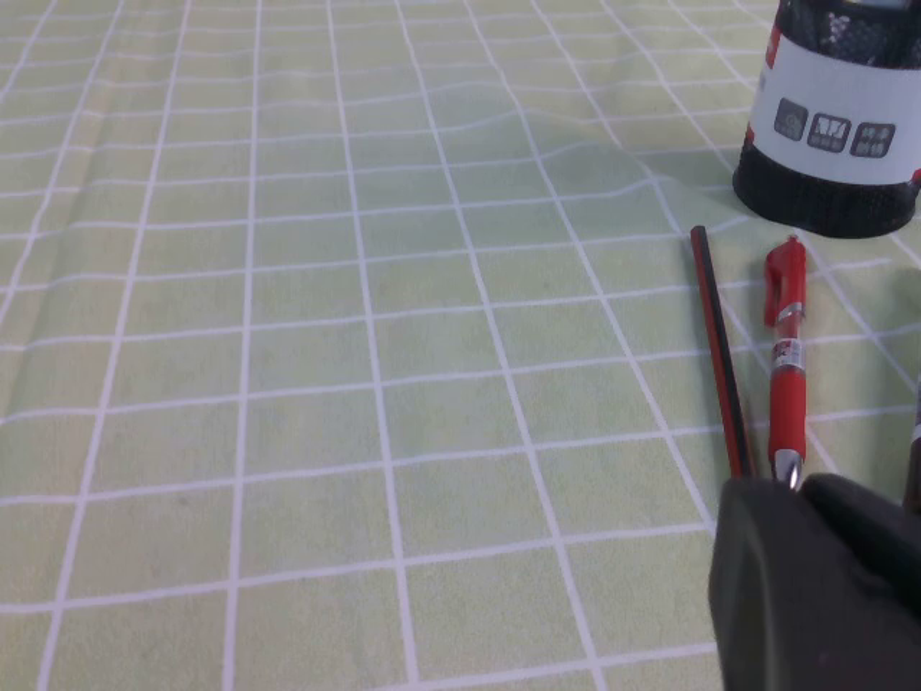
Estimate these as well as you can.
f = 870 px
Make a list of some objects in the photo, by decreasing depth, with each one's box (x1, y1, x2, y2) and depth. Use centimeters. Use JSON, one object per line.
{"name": "black and white jar", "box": [734, 0, 921, 238], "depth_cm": 36.6}
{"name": "red pen", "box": [764, 236, 806, 488], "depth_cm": 35.7}

